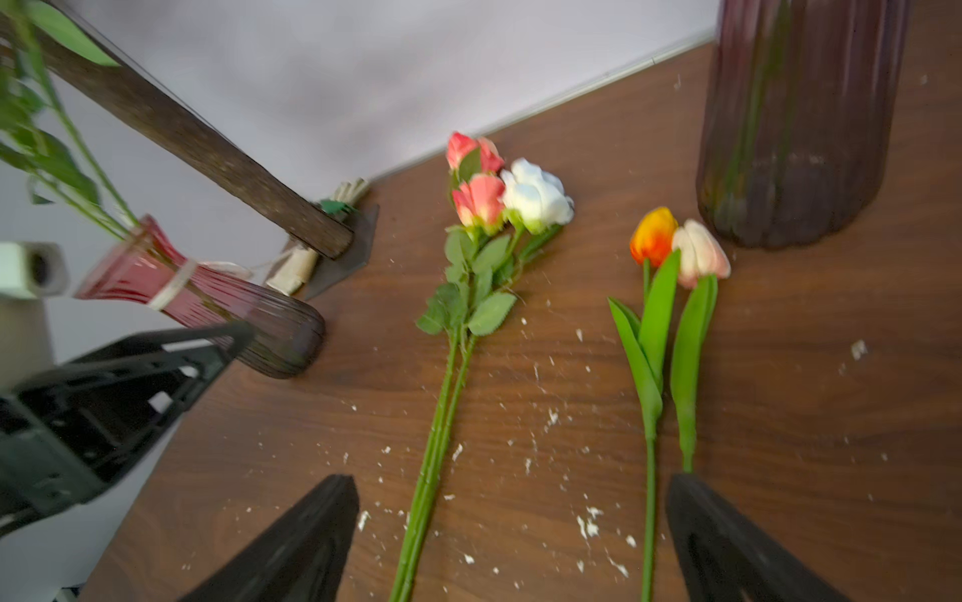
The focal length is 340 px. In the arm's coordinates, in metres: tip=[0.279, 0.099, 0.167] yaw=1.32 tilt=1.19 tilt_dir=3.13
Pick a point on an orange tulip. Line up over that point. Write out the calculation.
Orange tulip: pixel (649, 245)
Going straight down, the gripper lands at: (638, 547)
Error right in the image ≈ 0.059 m
Error up in the image ≈ 0.181 m
Image right, in the arm's axes = (cos(yaw), sin(yaw)) = (cos(1.32), sin(1.32)) = (0.248, 0.969)
Image up, in the arm's axes = (-sin(yaw), cos(yaw)) = (-0.969, 0.248)
Move = error right · image right + error up · image up = 0.059 · (0.248, 0.969) + 0.181 · (-0.969, 0.248) = (-0.161, 0.102) m
Goal = tip + move = (0.279, 0.099) + (-0.161, 0.102) = (0.118, 0.201) m
Length of the move = √((-0.161)² + 0.102²) = 0.191 m
Lined up to begin with (within 0.02 m)? 0.191 ≥ 0.02, so no
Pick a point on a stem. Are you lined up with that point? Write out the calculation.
Stem: pixel (653, 481)
Going straight down, the gripper lands at: (638, 547)
Error right in the image ≈ 0.017 m
Error up in the image ≈ 0.031 m
Image right, in the arm's axes = (cos(yaw), sin(yaw)) = (cos(1.32), sin(1.32)) = (0.248, 0.969)
Image up, in the arm's axes = (-sin(yaw), cos(yaw)) = (-0.969, 0.248)
Move = error right · image right + error up · image up = 0.017 · (0.248, 0.969) + 0.031 · (-0.969, 0.248) = (-0.026, 0.024) m
Goal = tip + move = (0.279, 0.099) + (-0.026, 0.024) = (0.253, 0.123) m
Length of the move = √((-0.026)² + 0.024²) = 0.035 m
Lined up (within 0.02 m)? 0.035 ≥ 0.02, so no
